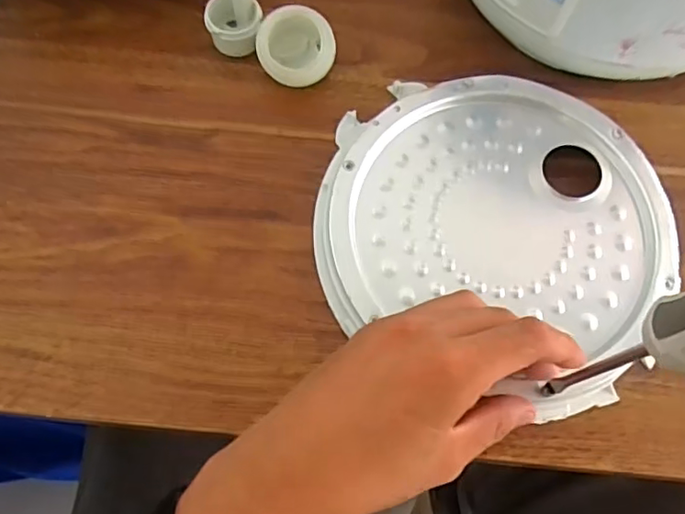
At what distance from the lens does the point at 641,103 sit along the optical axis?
1.220 ft

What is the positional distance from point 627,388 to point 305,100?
245 mm

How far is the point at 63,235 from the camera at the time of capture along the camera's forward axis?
310mm

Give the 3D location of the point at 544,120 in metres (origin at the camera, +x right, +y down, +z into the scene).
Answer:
(0.117, -0.079, 0.334)

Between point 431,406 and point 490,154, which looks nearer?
point 431,406

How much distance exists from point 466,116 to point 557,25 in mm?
68

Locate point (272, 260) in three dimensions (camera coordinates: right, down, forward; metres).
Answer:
(-0.039, 0.002, 0.315)

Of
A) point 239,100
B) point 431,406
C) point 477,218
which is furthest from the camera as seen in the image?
point 239,100

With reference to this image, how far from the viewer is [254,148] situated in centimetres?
33.9

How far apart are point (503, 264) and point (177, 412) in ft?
0.610

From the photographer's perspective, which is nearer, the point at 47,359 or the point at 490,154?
the point at 47,359

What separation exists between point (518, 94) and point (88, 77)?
261 mm

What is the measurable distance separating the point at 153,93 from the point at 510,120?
215mm

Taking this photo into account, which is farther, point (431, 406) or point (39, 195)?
point (39, 195)

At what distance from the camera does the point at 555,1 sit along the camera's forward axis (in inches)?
12.14

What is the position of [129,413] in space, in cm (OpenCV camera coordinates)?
(-10.7, 7.8, 28.3)

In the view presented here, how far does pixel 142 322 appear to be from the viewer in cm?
29.8

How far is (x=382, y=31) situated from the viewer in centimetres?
37.9

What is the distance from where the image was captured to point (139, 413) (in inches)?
11.12

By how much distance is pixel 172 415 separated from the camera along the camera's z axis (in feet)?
0.927

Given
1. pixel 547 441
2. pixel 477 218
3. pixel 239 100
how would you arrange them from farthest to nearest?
pixel 239 100
pixel 477 218
pixel 547 441

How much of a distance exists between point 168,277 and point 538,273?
0.199m

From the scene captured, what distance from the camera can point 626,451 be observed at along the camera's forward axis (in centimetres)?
28.6
